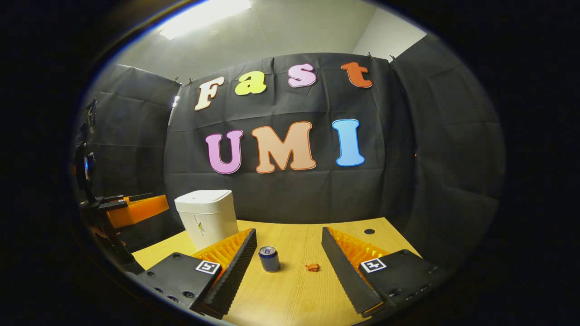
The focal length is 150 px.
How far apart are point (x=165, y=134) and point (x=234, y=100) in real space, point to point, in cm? approx. 67.9 cm
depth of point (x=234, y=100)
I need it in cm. approx. 85.5 cm
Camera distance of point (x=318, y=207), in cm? approx. 81.1 cm
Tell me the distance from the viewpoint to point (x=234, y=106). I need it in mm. approx. 857 mm
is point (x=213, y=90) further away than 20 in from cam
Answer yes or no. yes
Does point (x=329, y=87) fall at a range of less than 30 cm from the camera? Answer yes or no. no
